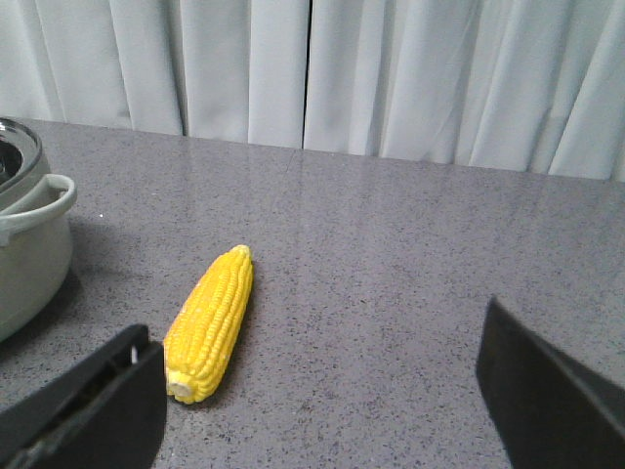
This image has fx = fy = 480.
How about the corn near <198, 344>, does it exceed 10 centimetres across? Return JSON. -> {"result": false}
